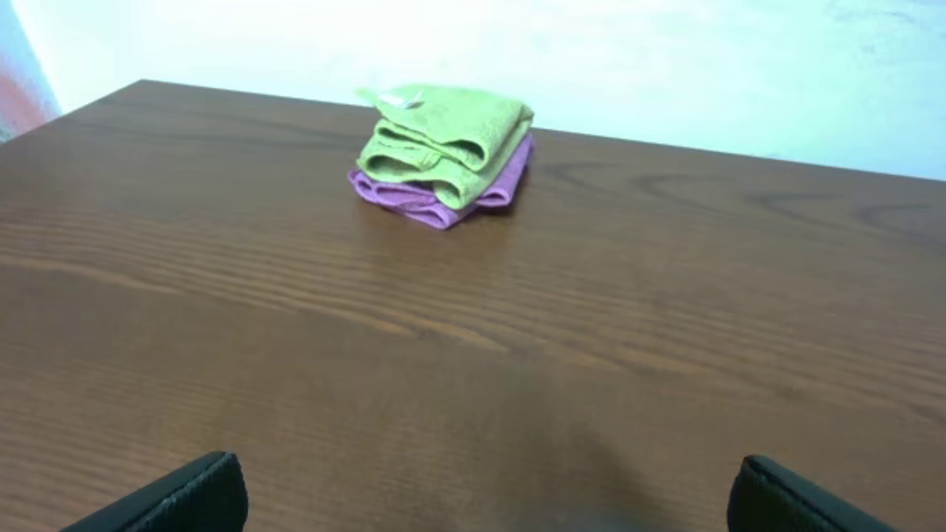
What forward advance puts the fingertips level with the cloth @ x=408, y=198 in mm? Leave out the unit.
348

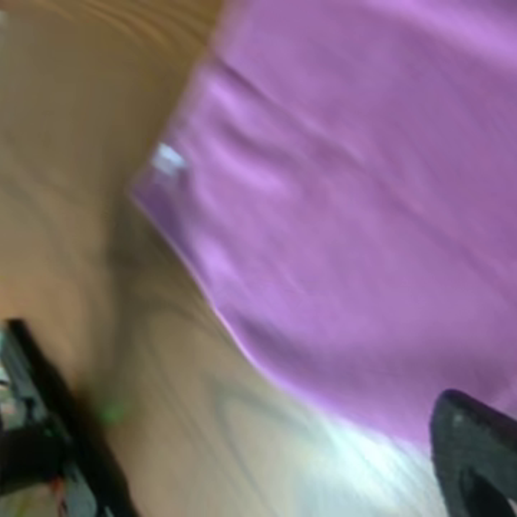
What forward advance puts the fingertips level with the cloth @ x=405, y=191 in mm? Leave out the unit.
170

